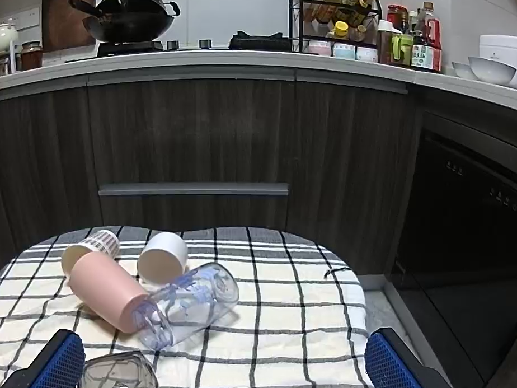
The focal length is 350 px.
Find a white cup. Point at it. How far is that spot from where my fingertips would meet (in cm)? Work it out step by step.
Where the fingertips would meet: pixel (227, 329), depth ≈ 12.9 cm
White cup: pixel (164, 257), depth ≈ 47.1 cm
Ahead = object depth − fingertip depth = 47.1 − 12.9 = 34.2 cm
Right of the fingertips ≈ -8.3 cm
Down from the fingertips ≈ -0.5 cm
Straight-line distance = √(ahead² + right² + down²) = √(34.2² + (-8.3)² + (-0.5)²) = 35.2 cm
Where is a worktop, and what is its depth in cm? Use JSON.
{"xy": [219, 59], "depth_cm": 83.2}
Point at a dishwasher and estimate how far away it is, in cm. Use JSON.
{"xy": [483, 241], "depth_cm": 63.6}
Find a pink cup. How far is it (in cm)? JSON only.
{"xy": [107, 291], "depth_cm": 40.0}
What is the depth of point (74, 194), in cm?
103.6
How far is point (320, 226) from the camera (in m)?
1.094
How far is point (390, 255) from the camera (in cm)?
113.7
